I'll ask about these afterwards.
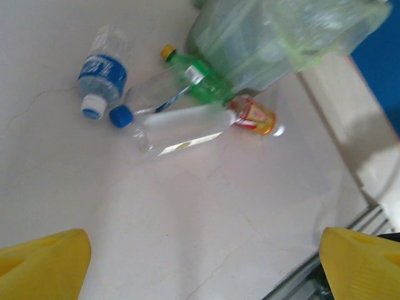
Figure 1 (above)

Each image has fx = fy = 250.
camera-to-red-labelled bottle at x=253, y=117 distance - 488mm
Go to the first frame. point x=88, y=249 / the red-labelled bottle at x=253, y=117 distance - 433mm
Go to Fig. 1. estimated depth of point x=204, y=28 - 469mm
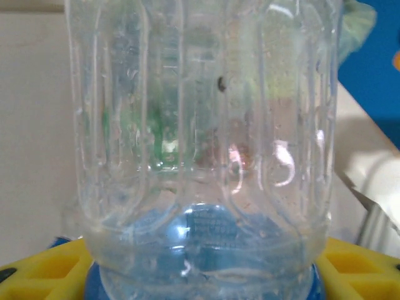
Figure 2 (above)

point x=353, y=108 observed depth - 629mm
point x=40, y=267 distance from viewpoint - 69mm
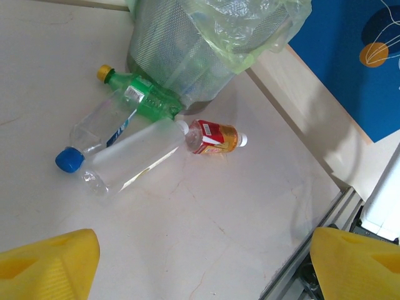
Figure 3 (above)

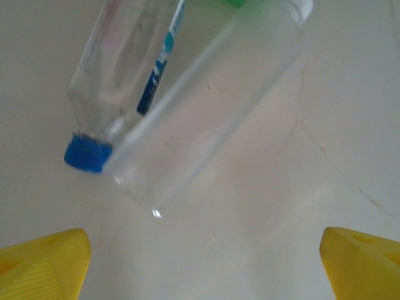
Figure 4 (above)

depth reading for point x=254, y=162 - 226mm
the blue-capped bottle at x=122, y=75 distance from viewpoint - 169mm
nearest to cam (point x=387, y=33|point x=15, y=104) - Point x=15, y=104
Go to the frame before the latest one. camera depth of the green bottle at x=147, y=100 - 445mm
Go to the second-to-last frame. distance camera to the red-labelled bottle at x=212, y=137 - 455mm
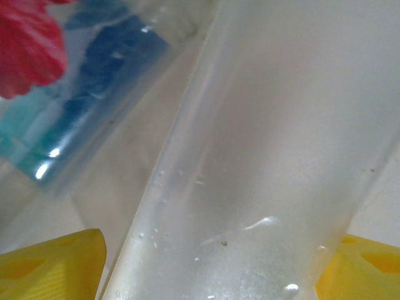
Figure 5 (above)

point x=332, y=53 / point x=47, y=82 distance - 120mm
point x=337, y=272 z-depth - 72mm
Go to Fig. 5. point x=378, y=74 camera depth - 104mm
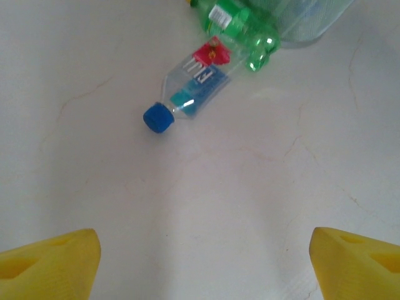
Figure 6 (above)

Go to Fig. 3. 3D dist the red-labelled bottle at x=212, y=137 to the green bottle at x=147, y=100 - 138mm
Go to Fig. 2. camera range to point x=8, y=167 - 286mm
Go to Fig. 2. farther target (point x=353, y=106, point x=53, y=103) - Point x=353, y=106
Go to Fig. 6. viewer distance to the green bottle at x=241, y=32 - 334mm
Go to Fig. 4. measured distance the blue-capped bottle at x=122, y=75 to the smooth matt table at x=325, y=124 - 186mm
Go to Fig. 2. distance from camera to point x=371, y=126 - 616mm
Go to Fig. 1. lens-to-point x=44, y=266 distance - 70mm
